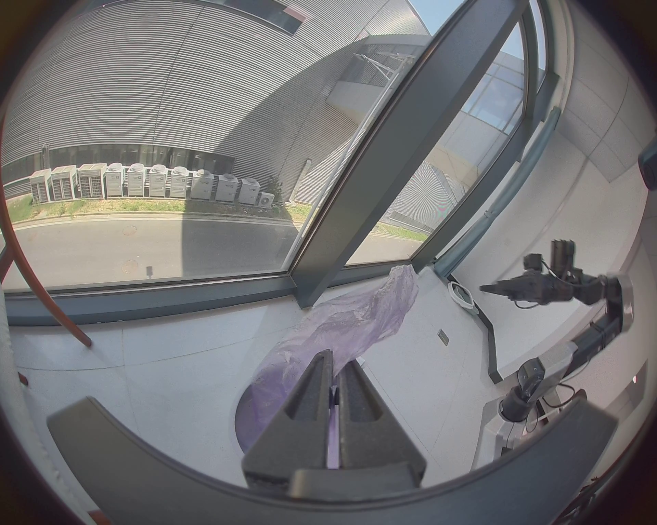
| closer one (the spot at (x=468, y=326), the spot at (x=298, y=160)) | the spot at (x=298, y=160) |
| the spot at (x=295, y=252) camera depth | 68.6 centimetres |
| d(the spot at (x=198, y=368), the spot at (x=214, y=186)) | 48.1 centimetres |
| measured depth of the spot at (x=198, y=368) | 37.4 centimetres |
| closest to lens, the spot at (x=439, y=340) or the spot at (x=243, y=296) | the spot at (x=243, y=296) |
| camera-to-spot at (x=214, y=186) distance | 36.6 centimetres |
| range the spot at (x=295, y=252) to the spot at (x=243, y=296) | 25.5 centimetres |
